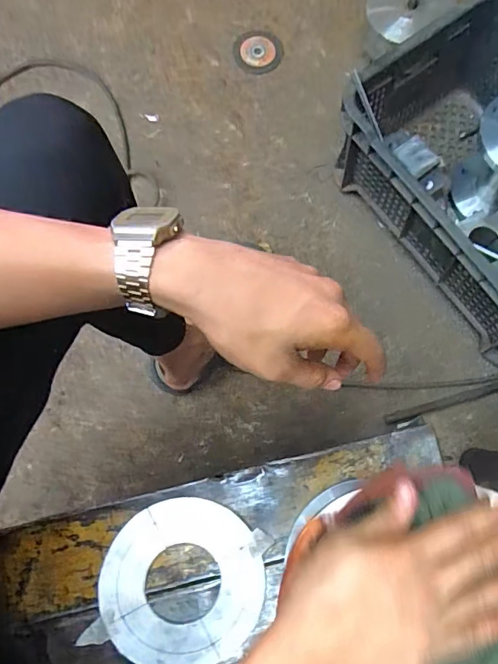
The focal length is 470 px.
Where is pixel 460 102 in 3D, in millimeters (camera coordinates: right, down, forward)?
(417, -436, 926)

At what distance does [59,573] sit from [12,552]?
55 millimetres

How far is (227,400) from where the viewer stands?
81.3cm

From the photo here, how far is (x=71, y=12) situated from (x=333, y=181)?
61.4 cm

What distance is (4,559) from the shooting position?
0.48m

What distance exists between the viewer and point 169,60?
0.99m

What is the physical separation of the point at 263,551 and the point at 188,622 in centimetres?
9.9

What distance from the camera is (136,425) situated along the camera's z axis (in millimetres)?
815

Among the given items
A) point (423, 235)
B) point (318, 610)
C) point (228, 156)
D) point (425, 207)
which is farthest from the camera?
point (228, 156)

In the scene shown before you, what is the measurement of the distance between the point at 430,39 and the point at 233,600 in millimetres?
883

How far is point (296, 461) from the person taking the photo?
473 millimetres

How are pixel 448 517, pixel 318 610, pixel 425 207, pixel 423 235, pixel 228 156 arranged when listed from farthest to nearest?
pixel 228 156, pixel 423 235, pixel 425 207, pixel 448 517, pixel 318 610

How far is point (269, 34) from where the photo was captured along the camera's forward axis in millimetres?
1016

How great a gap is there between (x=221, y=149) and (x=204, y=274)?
77.8cm

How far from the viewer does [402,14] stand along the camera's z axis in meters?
0.91

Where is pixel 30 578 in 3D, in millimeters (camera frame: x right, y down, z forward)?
(-218, 253, 471)

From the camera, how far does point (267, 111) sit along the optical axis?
97.1cm

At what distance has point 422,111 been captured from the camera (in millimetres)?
936

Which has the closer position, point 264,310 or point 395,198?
point 264,310

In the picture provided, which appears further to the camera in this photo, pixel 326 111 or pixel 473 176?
pixel 326 111

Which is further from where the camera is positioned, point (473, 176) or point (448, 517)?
point (473, 176)

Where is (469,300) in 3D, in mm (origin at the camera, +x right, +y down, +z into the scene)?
(381, -49, 772)

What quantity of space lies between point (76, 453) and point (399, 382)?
1.867ft
